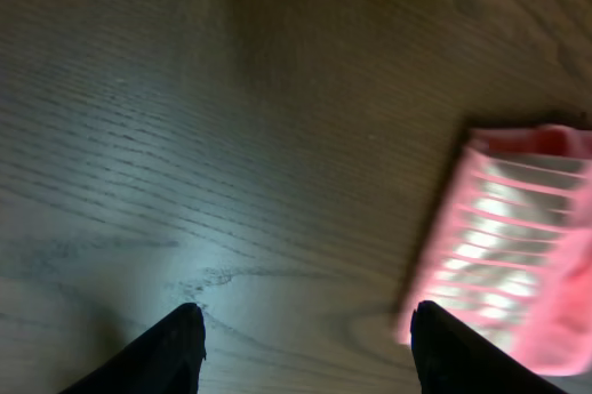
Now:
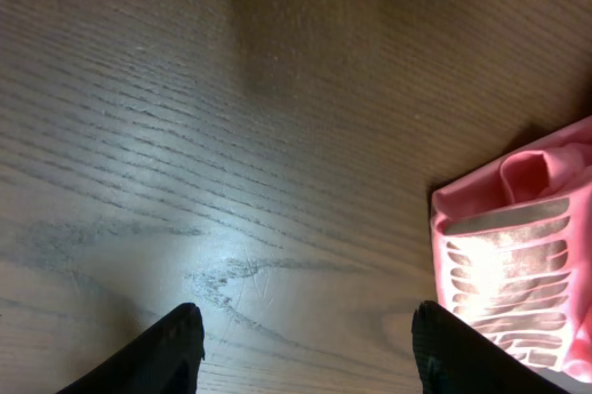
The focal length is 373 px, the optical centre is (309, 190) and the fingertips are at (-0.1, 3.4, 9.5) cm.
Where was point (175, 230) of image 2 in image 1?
[154, 242]
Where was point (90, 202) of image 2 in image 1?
[75, 218]
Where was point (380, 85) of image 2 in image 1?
[335, 110]
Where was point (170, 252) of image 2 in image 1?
[150, 264]
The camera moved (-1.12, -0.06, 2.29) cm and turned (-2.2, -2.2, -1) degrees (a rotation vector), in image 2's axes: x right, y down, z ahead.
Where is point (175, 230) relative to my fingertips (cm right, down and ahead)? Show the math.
Same point in image 1: (154, 242)
Lens distortion: small
Corrected for the turn = (154, 242) rotated by (2.2, 2.2, 1) degrees = (170, 224)
Shift in y = 224 - 230 = -6 px, too small to triangulate
Depth by eye: about 20.1 cm
Right of the camera = (x - centre x) * depth / focal length = (175 - 309) * 20.1 / 373 = -7.2 cm
Down from the camera = (y - centre y) * depth / focal length = (230 - 190) * 20.1 / 373 = 2.2 cm
Offset = (right, down, depth) - fingertips = (-7.2, 2.2, 20.1) - (-0.1, 3.4, 9.5) = (-7.1, -1.2, 10.6) cm
Between the fingers? no
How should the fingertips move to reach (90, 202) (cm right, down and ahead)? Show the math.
Same point in image 1: (75, 218)
Lens distortion: small
Corrected for the turn = (75, 218) rotated by (2.2, 2.2, 1) degrees = (95, 199)
Shift in x = 95 - 90 = 5 px, too small to triangulate
Depth by eye: about 18.6 cm
Right of the camera = (x - centre x) * depth / focal length = (90 - 309) * 18.6 / 373 = -10.9 cm
Down from the camera = (y - centre y) * depth / focal length = (202 - 190) * 18.6 / 373 = 0.6 cm
Offset = (right, down, depth) - fingertips = (-10.9, 0.6, 18.6) - (-0.1, 3.4, 9.5) = (-10.8, -2.8, 9.1) cm
Between the fingers? no
